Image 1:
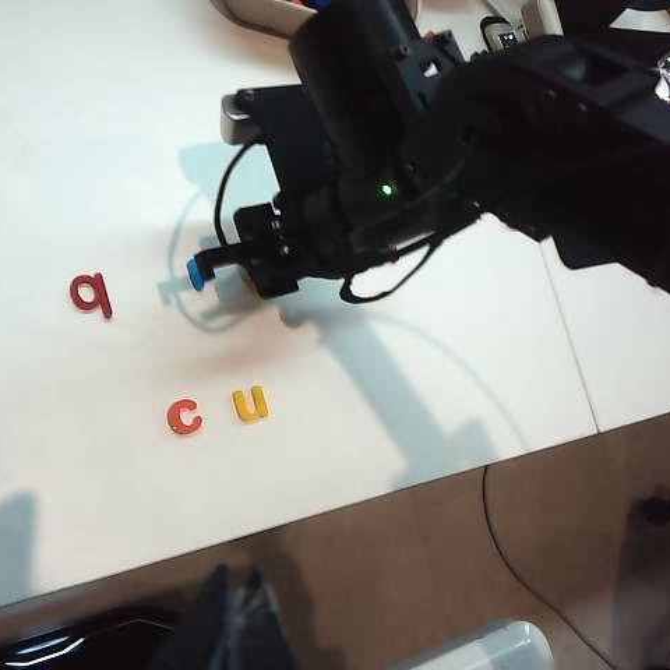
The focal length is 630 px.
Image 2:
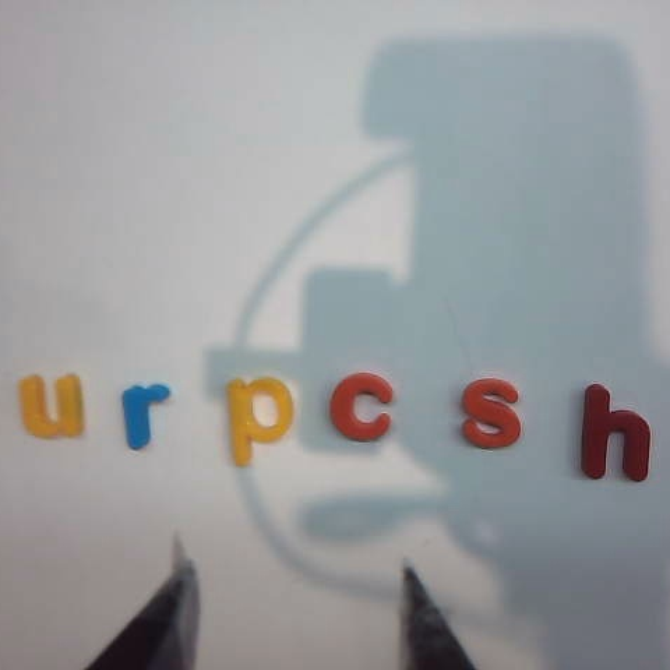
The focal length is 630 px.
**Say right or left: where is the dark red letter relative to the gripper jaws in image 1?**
Left.

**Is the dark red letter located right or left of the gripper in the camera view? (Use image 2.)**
Right.

